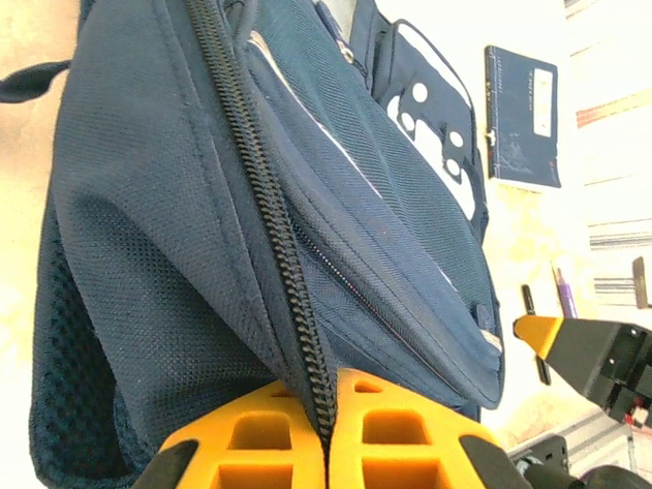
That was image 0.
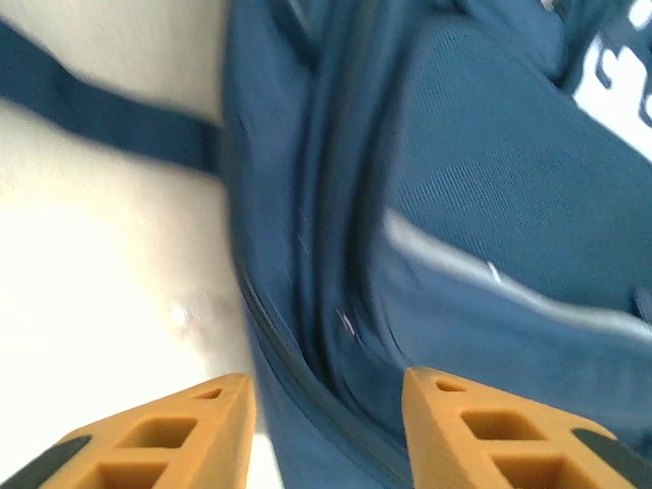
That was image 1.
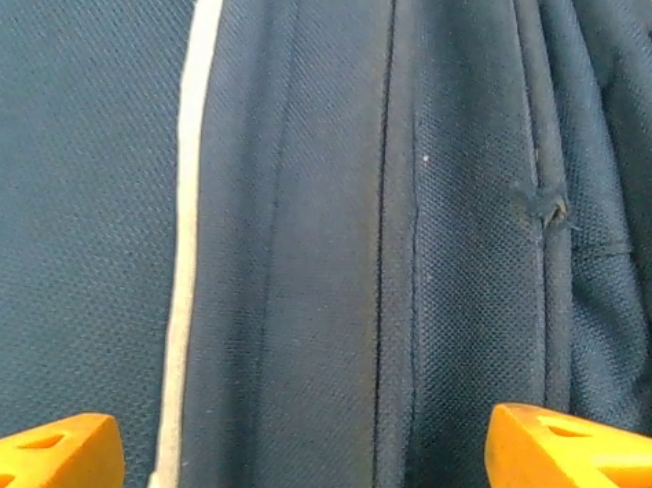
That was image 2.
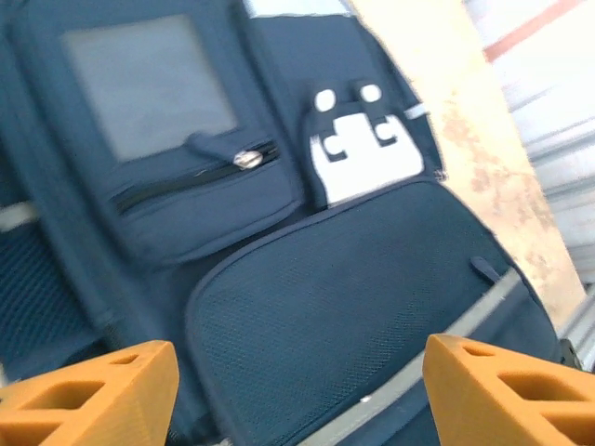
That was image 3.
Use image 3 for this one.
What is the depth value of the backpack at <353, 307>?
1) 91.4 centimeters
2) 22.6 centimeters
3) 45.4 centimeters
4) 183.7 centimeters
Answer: 2
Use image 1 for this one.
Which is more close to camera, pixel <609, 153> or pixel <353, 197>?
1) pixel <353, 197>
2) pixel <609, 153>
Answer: 1
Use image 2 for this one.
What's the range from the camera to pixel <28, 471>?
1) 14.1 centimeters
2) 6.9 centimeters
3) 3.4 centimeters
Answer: 2
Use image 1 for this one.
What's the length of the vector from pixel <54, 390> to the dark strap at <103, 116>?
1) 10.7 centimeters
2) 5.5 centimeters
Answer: 1
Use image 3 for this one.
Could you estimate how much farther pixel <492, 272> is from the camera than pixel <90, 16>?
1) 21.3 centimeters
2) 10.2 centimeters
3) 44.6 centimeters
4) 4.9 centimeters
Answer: 2
